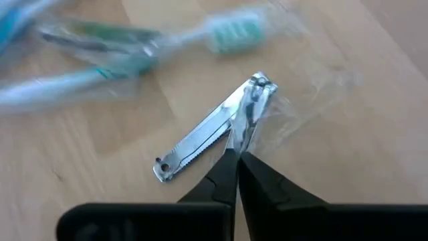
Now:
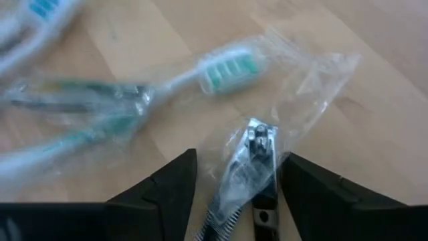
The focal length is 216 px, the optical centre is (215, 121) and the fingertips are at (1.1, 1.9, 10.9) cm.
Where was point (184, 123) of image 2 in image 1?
[188, 75]
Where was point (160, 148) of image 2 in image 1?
[165, 94]
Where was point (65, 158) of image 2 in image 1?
[82, 89]
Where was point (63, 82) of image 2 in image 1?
[88, 24]
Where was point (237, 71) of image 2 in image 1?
[242, 33]
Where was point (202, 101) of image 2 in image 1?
[207, 58]
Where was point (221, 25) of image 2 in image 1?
out of view
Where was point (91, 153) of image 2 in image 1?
[105, 87]
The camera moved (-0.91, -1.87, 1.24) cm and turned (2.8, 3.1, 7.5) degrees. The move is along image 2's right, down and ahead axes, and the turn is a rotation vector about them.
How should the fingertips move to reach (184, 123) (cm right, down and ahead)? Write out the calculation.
Same point in image 1: (188, 75)
Lens distortion: small
Without the rotation = (188, 75) rotated by (-2.8, -3.1, -7.5) degrees = (171, 90)
Parallax in y = 90 - 123 = -33 px
Pixels from centre = 90 - 121 = -31 px
Depth = (focal length * move down - pixels from centre * move ahead) / parallax = (216 * (-1.87) - (-31) * 1.24) / (-33) = (-403.92 - (-38.44)) / (-33) = -365.48 / (-33) = 11.1 cm
Right of the camera = (x - centre x) * depth / focal length = (184 - 215) * 11.1 / 216 = -1.6 cm
Down from the camera = (y - centre y) * depth / focal length = (123 - 121) * 11.1 / 216 = 0.1 cm
From the fingertips = (right, down, depth) - fingertips = (-1.6, 0.1, 11.1) - (1.1, 1.9, 10.9) = (-2.7, -1.8, 0.2) cm
If I closed now, would that point be between the fingertips? maybe
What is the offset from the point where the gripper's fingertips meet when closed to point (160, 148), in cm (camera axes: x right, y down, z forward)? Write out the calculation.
Same point in image 1: (165, 94)
Lens distortion: small
Without the rotation = (165, 94) rotated by (-2.8, -3.1, -7.5) degrees = (150, 112)
Parallax in y = 112 - 148 = -36 px
Pixels from centre = 112 - 121 = -9 px
Depth = (focal length * move down - pixels from centre * move ahead) / parallax = (216 * (-1.87) - (-9) * 1.24) / (-36) = (-403.92 - (-11.16)) / (-36) = -392.76 / (-36) = 10.9 cm
Right of the camera = (x - centre x) * depth / focal length = (160 - 215) * 10.9 / 216 = -2.8 cm
Down from the camera = (y - centre y) * depth / focal length = (148 - 121) * 10.9 / 216 = 1.4 cm
From the fingertips = (right, down, depth) - fingertips = (-2.8, 1.4, 10.9) - (1.1, 1.9, 10.9) = (-3.9, -0.5, 0.0) cm
If I closed now, would that point be between the fingertips? maybe
